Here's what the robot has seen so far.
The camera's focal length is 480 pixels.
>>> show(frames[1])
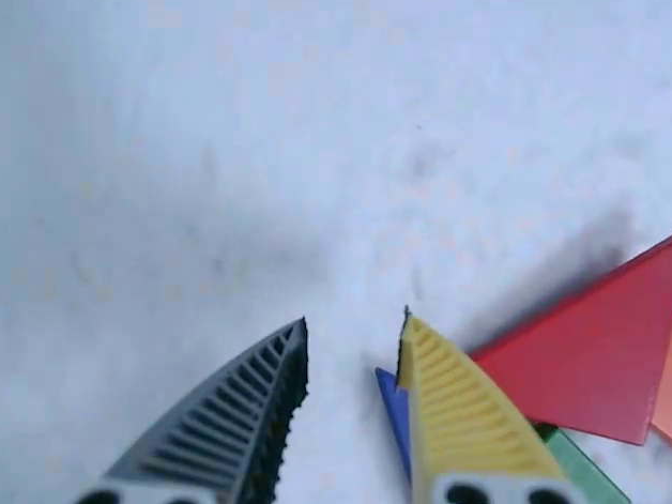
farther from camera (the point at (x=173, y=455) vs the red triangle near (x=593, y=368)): red triangle near (x=593, y=368)
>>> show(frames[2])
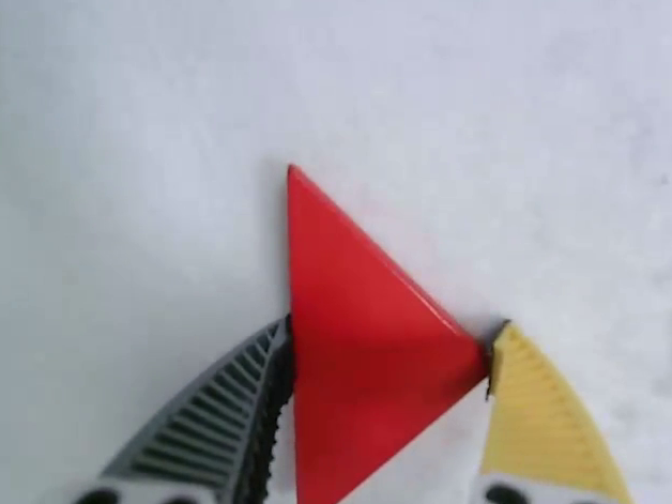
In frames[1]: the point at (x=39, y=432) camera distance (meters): 0.144
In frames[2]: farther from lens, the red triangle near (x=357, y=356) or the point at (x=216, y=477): red triangle near (x=357, y=356)
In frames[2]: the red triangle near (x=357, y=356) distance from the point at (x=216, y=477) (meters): 0.047
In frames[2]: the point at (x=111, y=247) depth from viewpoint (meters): 0.121
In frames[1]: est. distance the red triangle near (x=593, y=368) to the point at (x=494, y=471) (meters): 0.081
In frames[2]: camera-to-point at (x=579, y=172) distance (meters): 0.102
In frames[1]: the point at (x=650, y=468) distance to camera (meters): 0.158
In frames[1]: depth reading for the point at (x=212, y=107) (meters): 0.150
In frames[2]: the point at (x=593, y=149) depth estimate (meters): 0.100
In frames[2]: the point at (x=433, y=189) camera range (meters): 0.107
